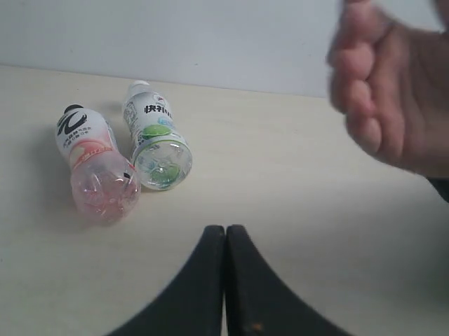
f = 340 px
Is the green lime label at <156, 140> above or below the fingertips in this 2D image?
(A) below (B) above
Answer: (B)
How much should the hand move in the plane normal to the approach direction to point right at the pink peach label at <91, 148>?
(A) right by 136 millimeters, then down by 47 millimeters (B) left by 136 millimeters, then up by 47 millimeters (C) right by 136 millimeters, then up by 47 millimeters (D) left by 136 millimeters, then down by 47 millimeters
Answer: (D)
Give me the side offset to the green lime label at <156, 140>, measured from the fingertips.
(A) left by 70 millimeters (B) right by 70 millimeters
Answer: (A)
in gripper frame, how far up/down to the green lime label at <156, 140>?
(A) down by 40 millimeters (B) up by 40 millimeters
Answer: (A)
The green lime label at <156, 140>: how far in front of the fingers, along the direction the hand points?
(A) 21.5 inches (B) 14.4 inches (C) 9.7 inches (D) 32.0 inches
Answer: (C)
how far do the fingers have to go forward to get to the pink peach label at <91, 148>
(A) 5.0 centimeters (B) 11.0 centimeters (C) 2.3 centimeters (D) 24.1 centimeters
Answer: (D)
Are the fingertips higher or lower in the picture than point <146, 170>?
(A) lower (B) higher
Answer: (A)
